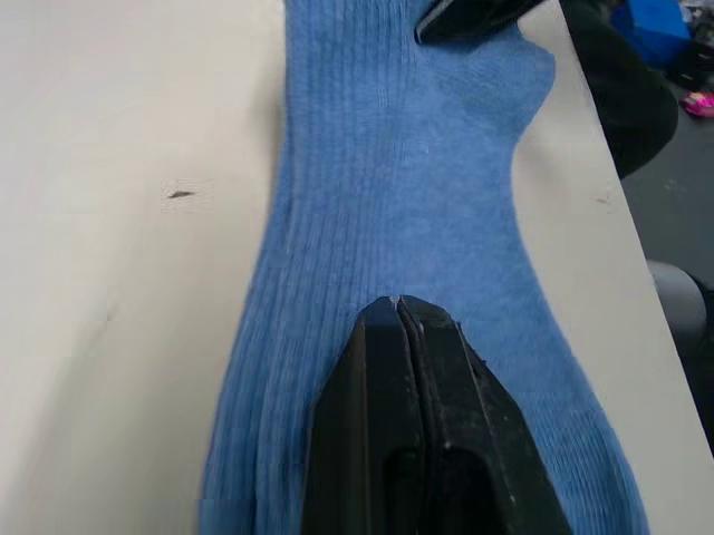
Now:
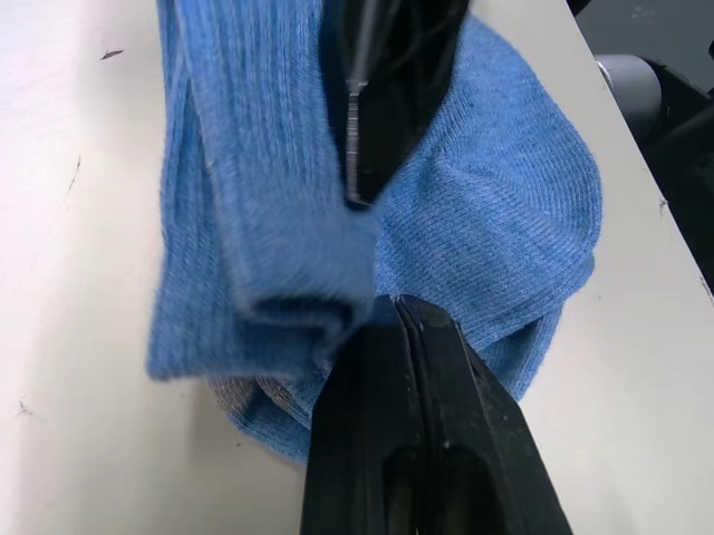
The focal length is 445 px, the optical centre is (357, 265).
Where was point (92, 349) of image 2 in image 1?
out of view
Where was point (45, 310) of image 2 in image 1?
[18, 516]
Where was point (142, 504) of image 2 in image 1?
out of view
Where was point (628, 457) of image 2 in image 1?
out of view
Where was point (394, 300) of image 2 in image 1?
on the gripper
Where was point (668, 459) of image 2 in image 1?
out of view
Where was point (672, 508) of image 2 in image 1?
out of view
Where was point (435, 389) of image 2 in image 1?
on the gripper
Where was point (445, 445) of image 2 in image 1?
on the gripper
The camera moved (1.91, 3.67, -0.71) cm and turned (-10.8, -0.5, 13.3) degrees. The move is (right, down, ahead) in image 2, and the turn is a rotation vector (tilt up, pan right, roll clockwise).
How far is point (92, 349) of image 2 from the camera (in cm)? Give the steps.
Same point in image 1: out of view, so can't triangulate
Depth by eye ≈ 10.2 cm
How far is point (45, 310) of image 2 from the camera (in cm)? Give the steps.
Same point in image 1: (18, 516)
Lens distortion: small
Without the rotation = (18, 516) rotated by (10.8, 0.5, -13.3) degrees = (106, 476)
Parallax in y = 476 - 310 = 166 px
Pixels from centre = 476 - 265 = 211 px
Depth = (focal length × move down - pixels from centre × move ahead) / parallax = (445 × 3.67 - 211 × (-0.71)) / 166 = (1633.15 - (-149.81)) / 166 = 1782.96 / 166 = 10.7 cm
